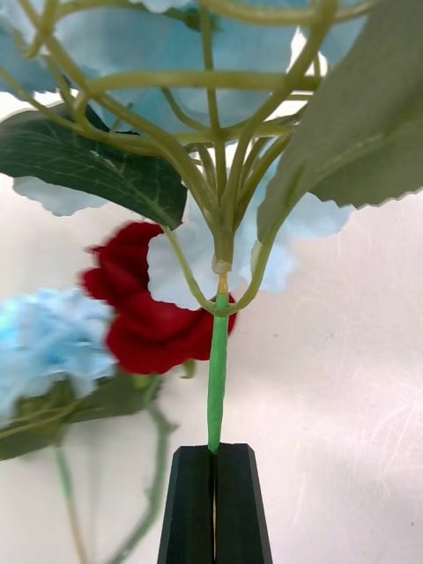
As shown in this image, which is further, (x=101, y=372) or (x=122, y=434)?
(x=122, y=434)

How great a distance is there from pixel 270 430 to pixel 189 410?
0.183 feet

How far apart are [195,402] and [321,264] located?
0.125 metres

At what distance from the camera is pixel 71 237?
25.5 centimetres

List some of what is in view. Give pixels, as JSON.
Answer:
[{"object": "sharp stem", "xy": [217, 379]}]

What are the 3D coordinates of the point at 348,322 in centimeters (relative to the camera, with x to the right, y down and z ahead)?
(8.3, 2.3, 20.4)

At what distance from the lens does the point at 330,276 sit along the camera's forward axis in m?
0.204

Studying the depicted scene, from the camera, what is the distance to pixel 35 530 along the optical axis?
30.0cm

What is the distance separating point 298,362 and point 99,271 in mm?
131

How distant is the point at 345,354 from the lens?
0.206 meters

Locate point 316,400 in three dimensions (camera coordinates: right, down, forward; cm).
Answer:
(6.8, 7.3, 21.4)

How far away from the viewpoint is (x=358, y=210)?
198mm

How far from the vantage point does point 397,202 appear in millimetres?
189

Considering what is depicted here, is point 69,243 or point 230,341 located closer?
point 230,341

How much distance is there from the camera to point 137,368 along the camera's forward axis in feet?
0.571

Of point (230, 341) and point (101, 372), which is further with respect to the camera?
point (230, 341)

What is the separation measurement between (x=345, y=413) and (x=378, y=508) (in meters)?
0.062

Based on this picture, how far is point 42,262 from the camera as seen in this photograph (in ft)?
0.872
